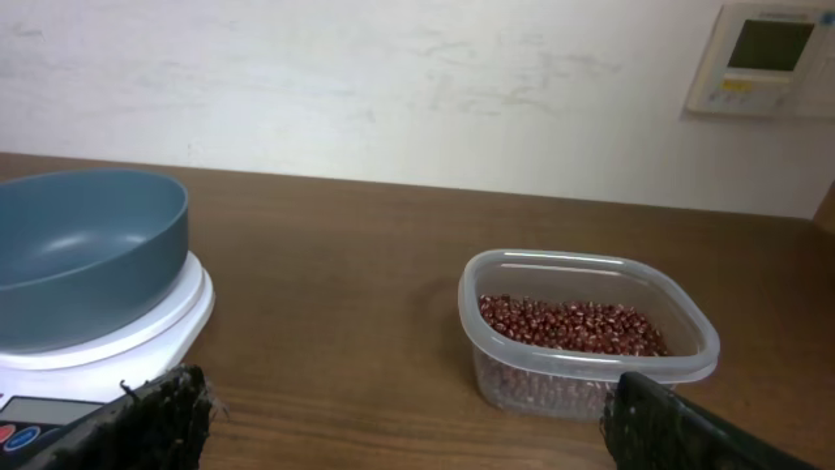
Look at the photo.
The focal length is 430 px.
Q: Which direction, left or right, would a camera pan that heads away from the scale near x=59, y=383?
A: right
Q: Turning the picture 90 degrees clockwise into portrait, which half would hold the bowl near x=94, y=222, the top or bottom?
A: top
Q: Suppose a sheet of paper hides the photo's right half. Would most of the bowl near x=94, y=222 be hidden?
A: no
